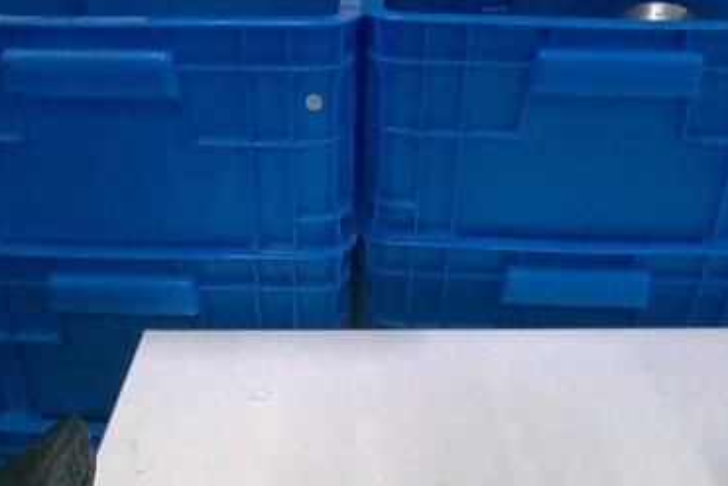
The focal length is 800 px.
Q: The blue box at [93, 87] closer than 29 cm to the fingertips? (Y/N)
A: N.
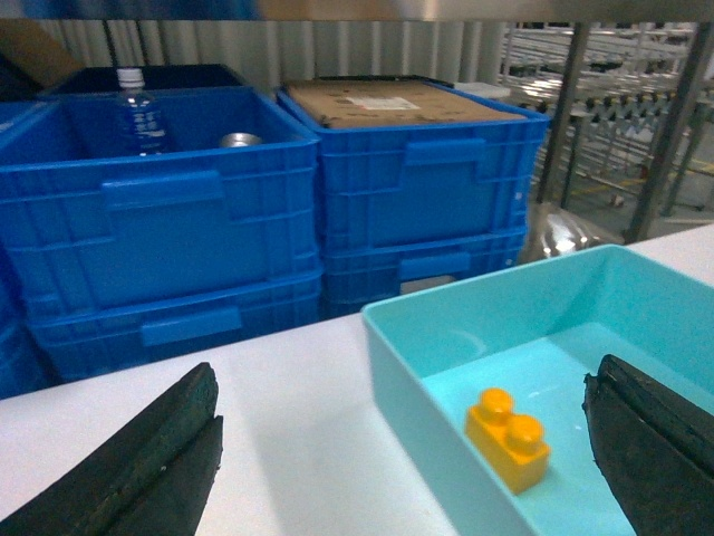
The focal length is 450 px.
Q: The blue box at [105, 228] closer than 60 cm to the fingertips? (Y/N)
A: Y.
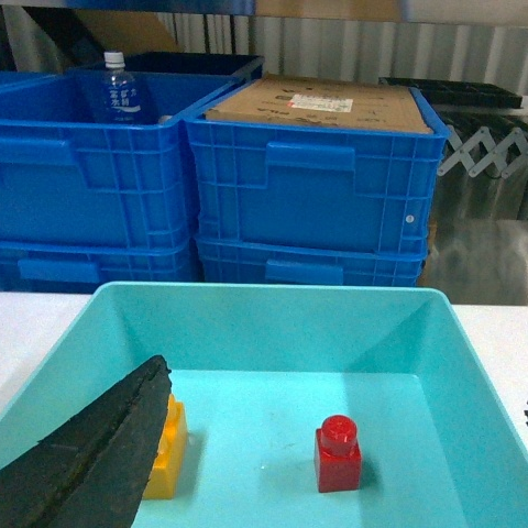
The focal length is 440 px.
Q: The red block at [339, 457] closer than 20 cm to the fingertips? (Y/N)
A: N.
